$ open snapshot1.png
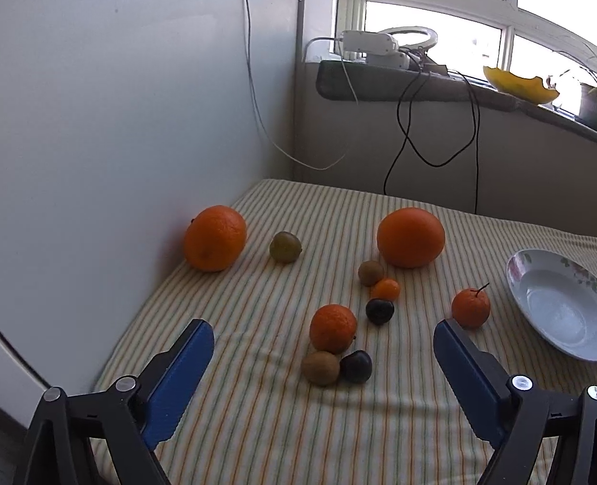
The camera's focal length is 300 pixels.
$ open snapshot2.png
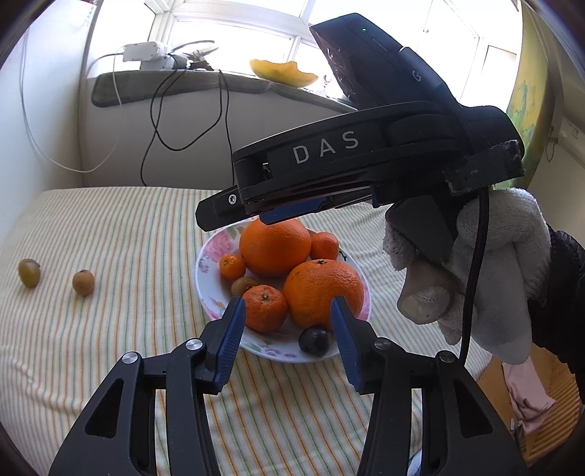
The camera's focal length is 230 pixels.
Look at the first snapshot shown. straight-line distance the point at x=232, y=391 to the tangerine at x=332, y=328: 3 in.
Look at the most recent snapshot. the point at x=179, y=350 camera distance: 3 in.
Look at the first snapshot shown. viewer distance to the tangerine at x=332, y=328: 8 in.
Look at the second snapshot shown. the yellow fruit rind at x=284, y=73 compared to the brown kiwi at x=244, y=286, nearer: The brown kiwi.
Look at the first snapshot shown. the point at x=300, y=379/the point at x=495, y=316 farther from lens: The point at x=495, y=316.
